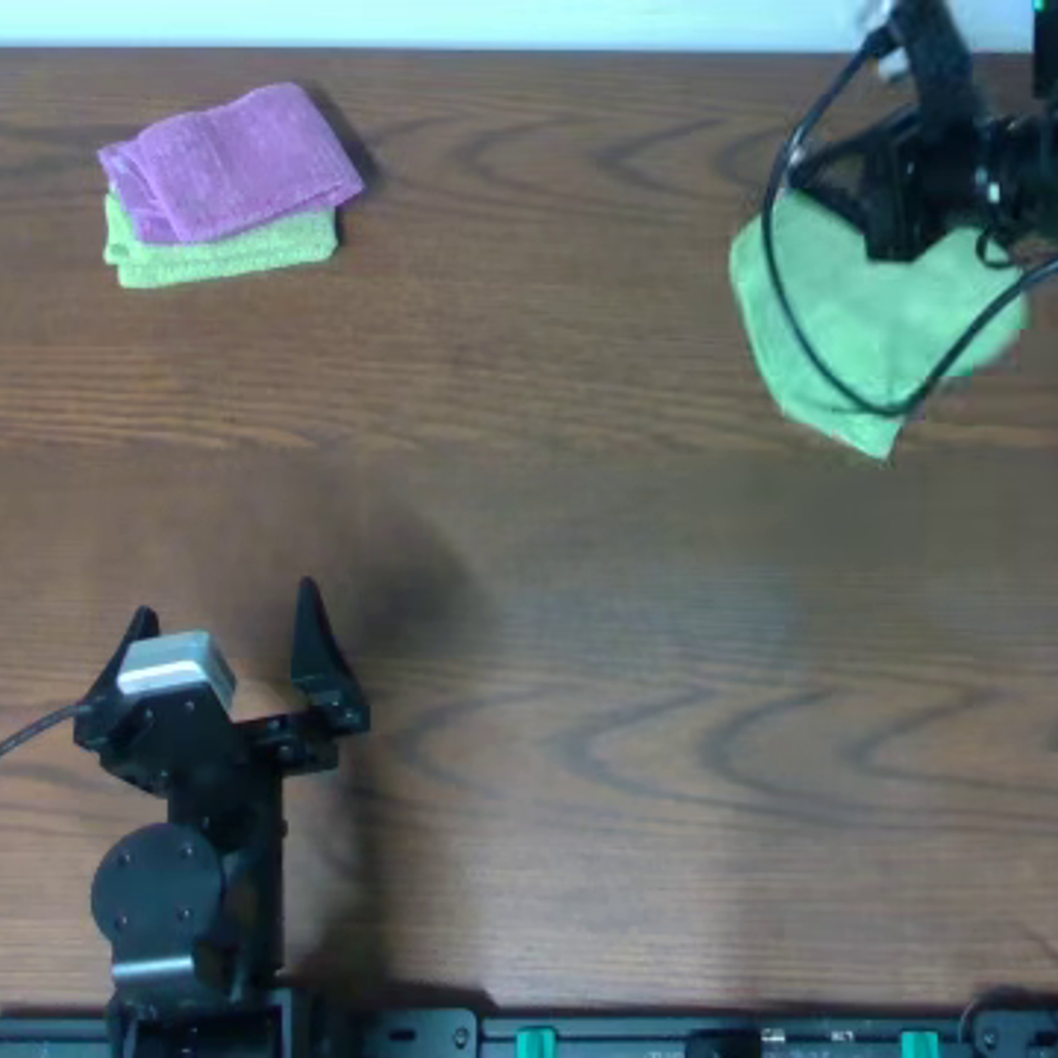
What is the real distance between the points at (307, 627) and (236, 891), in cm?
15.7
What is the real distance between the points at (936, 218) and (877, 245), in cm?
3.4
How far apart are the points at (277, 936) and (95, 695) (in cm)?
16.1
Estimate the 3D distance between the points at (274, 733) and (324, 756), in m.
0.044
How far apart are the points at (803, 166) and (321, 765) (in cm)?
43.0
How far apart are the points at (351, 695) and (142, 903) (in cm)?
16.4
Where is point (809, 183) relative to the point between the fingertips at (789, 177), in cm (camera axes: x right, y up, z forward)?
1.1, -0.6, -0.9
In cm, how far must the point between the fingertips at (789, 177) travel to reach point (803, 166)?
1.8
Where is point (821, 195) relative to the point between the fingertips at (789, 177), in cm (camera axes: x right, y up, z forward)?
1.7, -1.4, -1.5
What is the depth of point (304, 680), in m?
0.689
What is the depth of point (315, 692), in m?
0.704
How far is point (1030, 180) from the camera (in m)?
0.672
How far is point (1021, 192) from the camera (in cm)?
68.2
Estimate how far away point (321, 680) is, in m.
0.692
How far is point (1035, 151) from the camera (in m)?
0.670
